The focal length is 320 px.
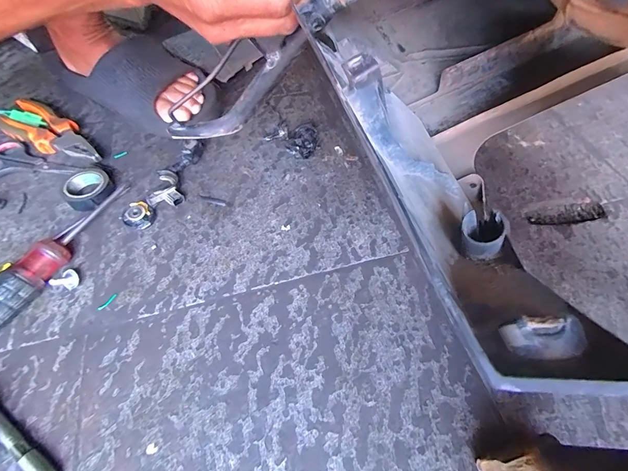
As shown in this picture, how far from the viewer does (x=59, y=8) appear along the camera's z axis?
0.754 feet

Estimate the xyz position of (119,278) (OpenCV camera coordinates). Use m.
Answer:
(-0.182, 0.040, 0.306)

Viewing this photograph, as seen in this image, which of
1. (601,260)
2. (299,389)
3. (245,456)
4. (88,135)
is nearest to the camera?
(245,456)

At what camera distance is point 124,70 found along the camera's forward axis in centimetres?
40.6

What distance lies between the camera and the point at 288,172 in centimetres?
39.0

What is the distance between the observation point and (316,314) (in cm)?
28.9

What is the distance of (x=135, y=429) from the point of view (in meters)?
0.24

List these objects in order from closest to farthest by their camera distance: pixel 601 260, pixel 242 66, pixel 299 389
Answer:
pixel 299 389 → pixel 601 260 → pixel 242 66

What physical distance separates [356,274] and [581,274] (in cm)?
22.2

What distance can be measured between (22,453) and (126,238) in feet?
0.59

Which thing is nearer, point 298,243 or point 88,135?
point 298,243

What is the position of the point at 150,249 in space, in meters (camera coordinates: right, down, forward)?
(-0.163, 0.014, 0.325)

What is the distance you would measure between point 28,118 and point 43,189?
4.60 inches

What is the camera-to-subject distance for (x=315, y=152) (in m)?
0.41

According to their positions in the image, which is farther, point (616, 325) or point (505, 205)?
point (505, 205)

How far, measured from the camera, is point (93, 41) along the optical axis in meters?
0.40

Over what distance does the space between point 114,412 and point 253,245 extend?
17.3 centimetres

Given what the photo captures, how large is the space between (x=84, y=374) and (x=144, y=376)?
0.153 ft

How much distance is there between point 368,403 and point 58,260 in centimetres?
29.8

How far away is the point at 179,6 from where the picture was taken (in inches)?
8.32

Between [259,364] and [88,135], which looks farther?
[88,135]

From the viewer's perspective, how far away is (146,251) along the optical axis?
32.4cm

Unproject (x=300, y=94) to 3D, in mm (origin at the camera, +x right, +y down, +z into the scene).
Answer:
(-20, -210, 483)
